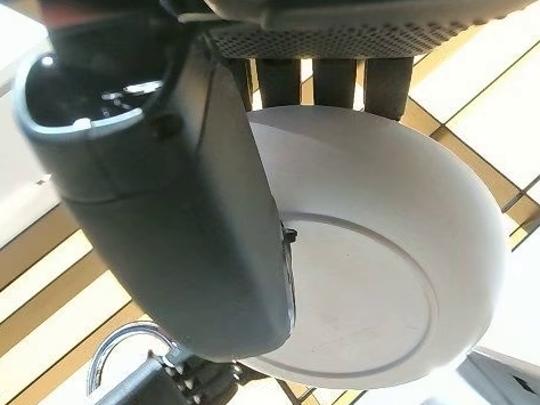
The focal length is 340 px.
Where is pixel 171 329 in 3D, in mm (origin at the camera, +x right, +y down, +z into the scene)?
(-22, 29, 82)

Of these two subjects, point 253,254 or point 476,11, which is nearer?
point 476,11

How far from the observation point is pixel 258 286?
0.267ft

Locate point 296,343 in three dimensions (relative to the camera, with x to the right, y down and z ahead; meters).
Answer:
(0.011, 0.057, 0.139)

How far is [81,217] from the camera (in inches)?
2.59

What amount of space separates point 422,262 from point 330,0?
78 mm

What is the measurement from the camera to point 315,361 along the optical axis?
0.143 meters

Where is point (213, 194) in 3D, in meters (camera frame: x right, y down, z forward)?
(-0.009, -0.001, 0.059)

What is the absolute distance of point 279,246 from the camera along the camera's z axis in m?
0.092

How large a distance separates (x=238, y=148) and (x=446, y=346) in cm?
10.4

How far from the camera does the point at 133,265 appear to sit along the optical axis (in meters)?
0.069

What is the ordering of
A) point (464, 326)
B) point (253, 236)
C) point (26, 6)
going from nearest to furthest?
1. point (26, 6)
2. point (253, 236)
3. point (464, 326)

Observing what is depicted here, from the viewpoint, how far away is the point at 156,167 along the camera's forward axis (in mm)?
54

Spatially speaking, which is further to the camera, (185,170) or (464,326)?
(464,326)

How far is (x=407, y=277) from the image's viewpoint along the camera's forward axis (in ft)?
0.340

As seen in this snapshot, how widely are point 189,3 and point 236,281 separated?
0.053 metres

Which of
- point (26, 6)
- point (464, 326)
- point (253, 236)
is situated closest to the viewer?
point (26, 6)

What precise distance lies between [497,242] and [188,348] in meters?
0.098

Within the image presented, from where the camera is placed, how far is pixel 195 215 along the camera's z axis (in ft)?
0.198

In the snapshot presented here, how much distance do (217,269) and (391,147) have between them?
0.059 m

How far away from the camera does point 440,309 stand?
0.352 ft
